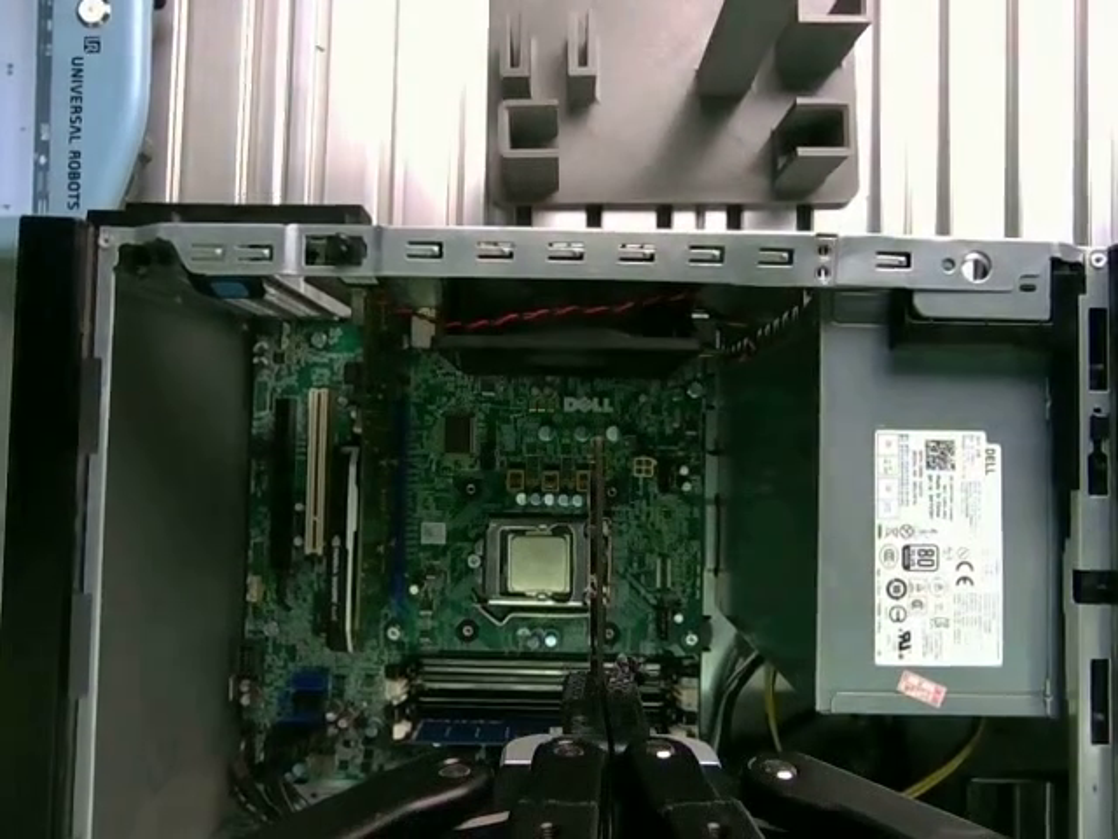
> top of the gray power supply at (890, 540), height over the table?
about 149 millimetres
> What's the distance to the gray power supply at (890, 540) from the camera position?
about 228 millimetres
